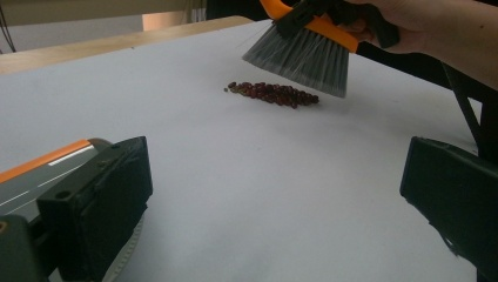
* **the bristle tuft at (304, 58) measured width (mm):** 61
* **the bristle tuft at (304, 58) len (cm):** 11.9
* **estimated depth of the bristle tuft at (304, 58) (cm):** 30.8
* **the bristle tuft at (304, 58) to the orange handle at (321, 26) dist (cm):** 3.9
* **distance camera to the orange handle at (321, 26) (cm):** 29.5
